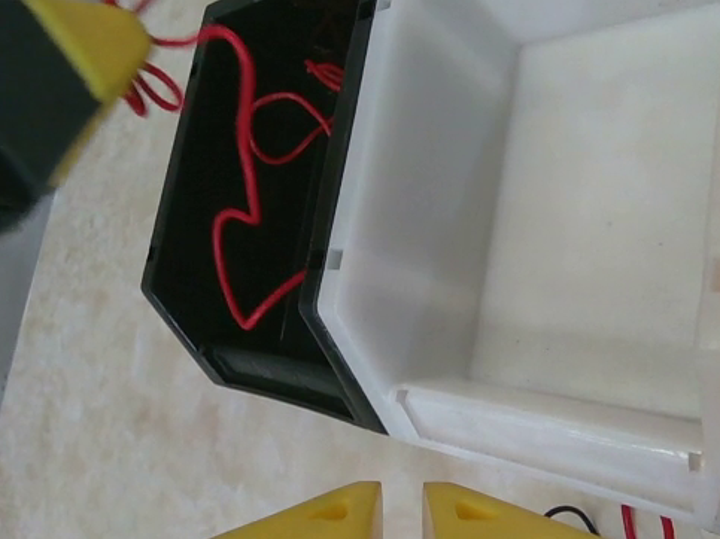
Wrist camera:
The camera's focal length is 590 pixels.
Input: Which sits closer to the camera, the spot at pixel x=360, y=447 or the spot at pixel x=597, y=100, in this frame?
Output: The spot at pixel x=597, y=100
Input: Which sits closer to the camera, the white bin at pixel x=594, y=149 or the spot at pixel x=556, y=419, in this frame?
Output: The spot at pixel x=556, y=419
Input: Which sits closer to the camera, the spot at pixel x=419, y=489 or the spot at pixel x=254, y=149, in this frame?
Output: The spot at pixel x=419, y=489
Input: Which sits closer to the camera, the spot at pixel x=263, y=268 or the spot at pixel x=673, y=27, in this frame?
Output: The spot at pixel x=673, y=27
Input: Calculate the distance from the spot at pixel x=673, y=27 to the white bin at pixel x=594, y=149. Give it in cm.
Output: Approximately 5.0 cm
